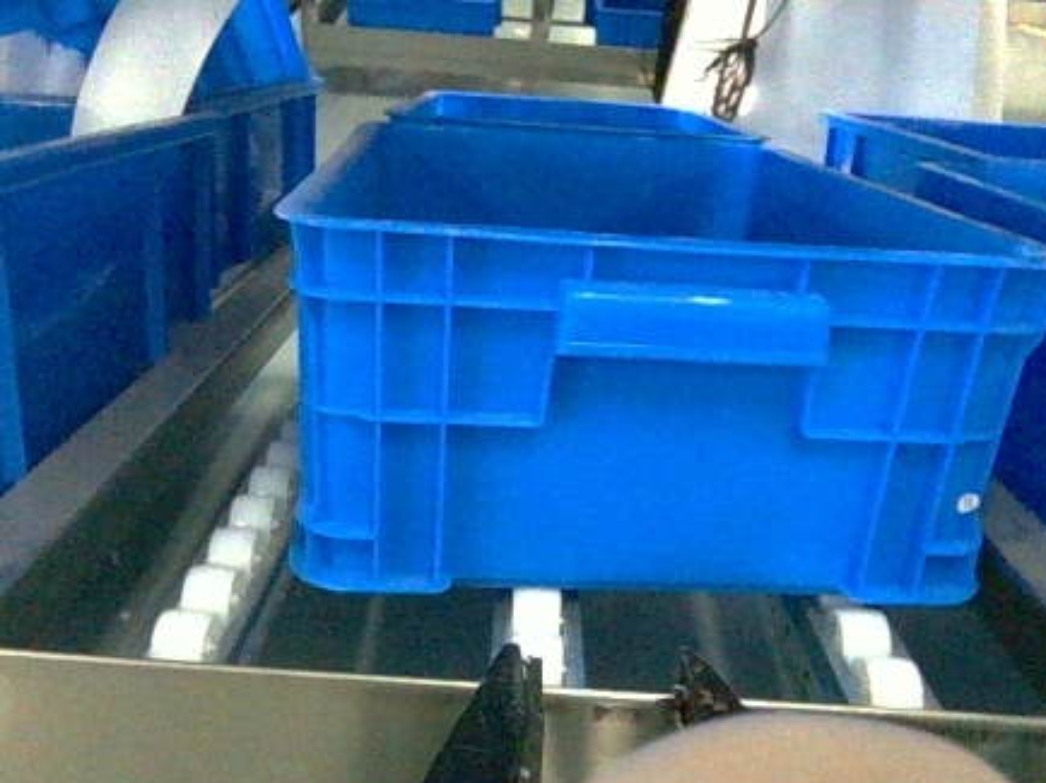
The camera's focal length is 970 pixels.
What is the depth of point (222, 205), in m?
0.788
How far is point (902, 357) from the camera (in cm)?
39.5
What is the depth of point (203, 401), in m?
0.604
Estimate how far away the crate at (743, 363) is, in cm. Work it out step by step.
True size ≈ 29.7 cm
Edge pixels: (301, 354), (1017, 370)
Size in pixels = √((1017 − 301)² + (370 − 354)²) = 716 px
Depth = focal length × true size ÷ size in pixels = 970 × 29.7 ÷ 716 = 40.2 cm
